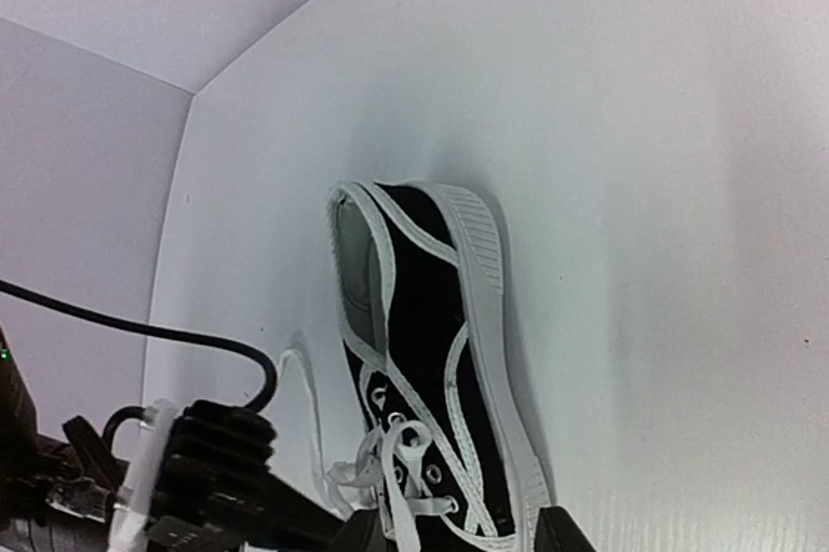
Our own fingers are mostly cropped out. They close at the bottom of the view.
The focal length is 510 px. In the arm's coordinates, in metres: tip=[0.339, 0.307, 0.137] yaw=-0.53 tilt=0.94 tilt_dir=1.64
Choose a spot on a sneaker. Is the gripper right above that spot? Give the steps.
Sneaker: pixel (446, 463)
Spot straight below the gripper: (662, 457)
Gap right in the image ≈ -0.077 m
Gap up in the image ≈ 0.003 m
Image right, in the arm's axes = (cos(yaw), sin(yaw)) = (cos(-0.53), sin(-0.53)) = (0.863, -0.506)
Image up, in the arm's axes = (-sin(yaw), cos(yaw)) = (0.506, 0.863)
Move = gap right × image right + gap up × image up = -0.077 × (0.863, -0.506) + 0.003 × (0.506, 0.863) = (-0.065, 0.042) m
Goal = tip + move = (0.339, 0.307) + (-0.065, 0.042) = (0.274, 0.349) m
Distance to move = √((-0.065)² + 0.042²) = 0.077 m
Lined up (within 0.02 m)? 0.077 ≥ 0.02, so no
